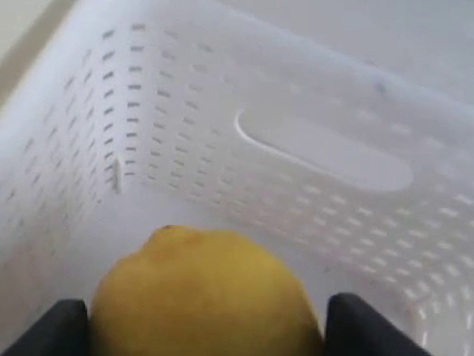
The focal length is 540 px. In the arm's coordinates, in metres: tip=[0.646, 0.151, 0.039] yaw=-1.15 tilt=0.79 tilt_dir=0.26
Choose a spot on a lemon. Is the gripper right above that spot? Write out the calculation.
Lemon: pixel (208, 351)
Where the gripper would land: (206, 338)
Offset right in the picture ≈ -0.002 m
Offset up in the picture ≈ -0.005 m
Picture right, in the arm's axes = (cos(yaw), sin(yaw)) = (cos(-1.15), sin(-1.15)) = (0.408, -0.913)
Picture up, in the arm's axes = (-sin(yaw), cos(yaw)) = (0.913, 0.408)
Move = offset right × picture right + offset up × picture up = -0.002 × (0.408, -0.913) + (-0.005) × (0.913, 0.408) = (-0.005, 0.000) m
Goal = tip + move = (0.646, 0.151) + (-0.005, 0.000) = (0.641, 0.151) m
Distance to move = √((-0.005)² + 0.000²) = 0.005 m
Lined up (within 0.02 m)? 0.005 < 0.02, so yes
